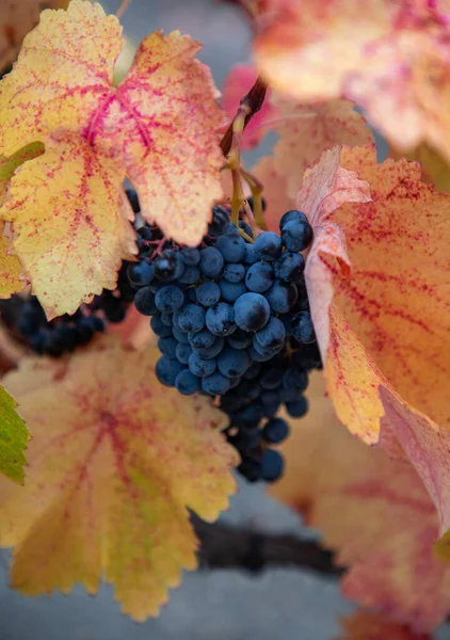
the grape bunch at (232, 325) observed depth	0.41 m
point (67, 425) observed depth	0.49 m
point (121, 137) observed depth	0.40 m
point (228, 264) observed depth	0.41 m
point (89, 529) observed depth	0.50 m
